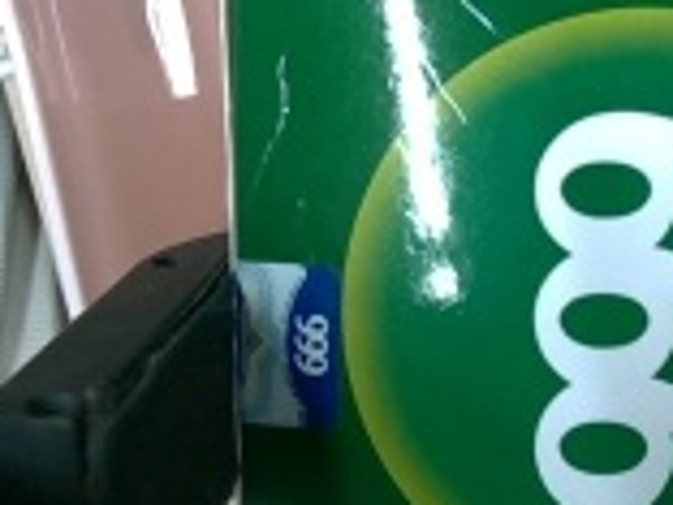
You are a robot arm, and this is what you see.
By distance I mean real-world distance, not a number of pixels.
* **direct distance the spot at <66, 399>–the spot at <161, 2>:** 0.25 m
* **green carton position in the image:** <640, 287>
